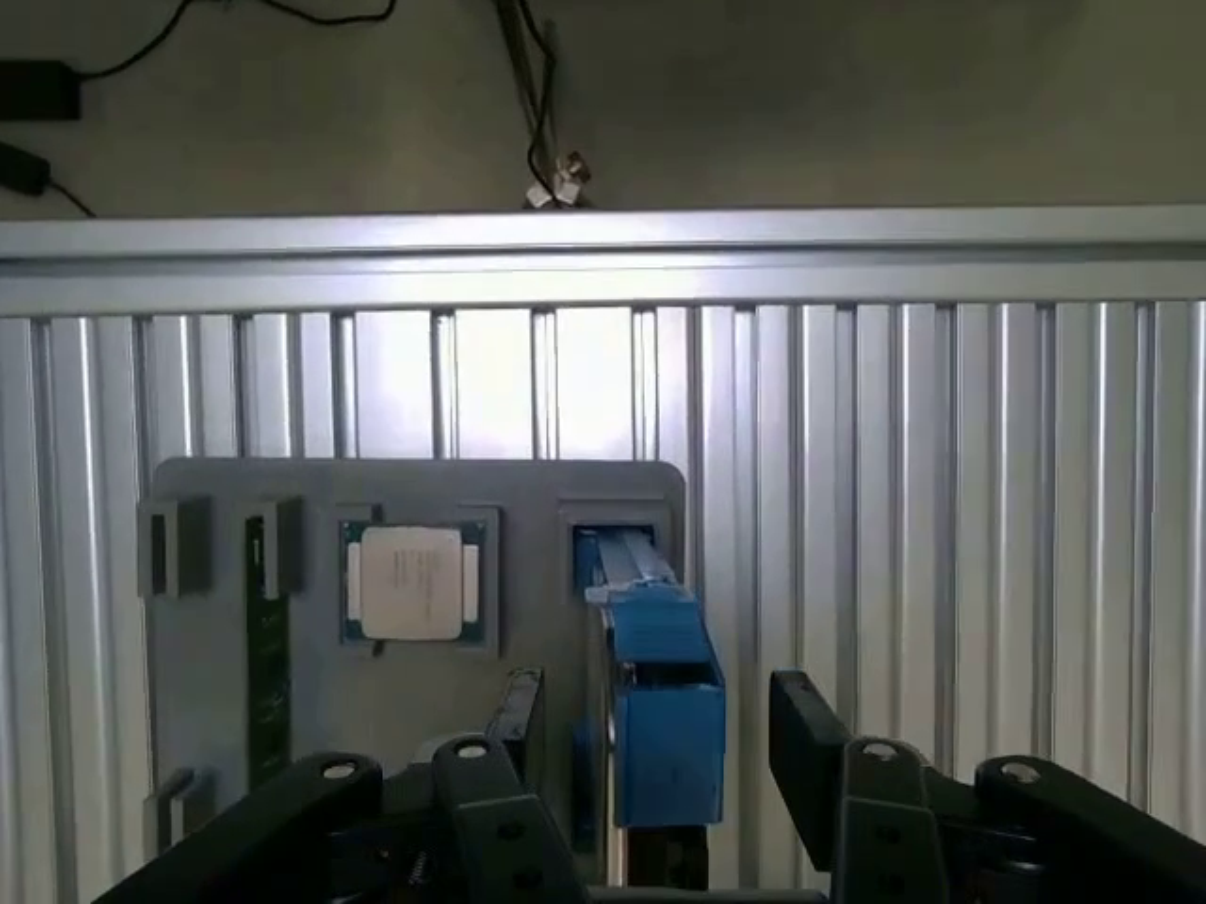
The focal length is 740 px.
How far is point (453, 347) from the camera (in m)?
0.291
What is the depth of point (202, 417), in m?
0.290
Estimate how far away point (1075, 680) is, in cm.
29.6
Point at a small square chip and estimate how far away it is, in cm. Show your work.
Pixel: (415, 581)
Endpoints: (345, 581), (479, 581)
Apparent span = 479 − 345 = 134 px
Actual span ≈ 5.0 cm
Distance from the camera = focal length × actual span / apparent span = 740 × 5.0 / 134 = 27.6 cm
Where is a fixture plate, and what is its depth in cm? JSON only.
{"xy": [206, 661], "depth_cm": 28.6}
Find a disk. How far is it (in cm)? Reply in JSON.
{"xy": [660, 714], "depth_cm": 13.3}
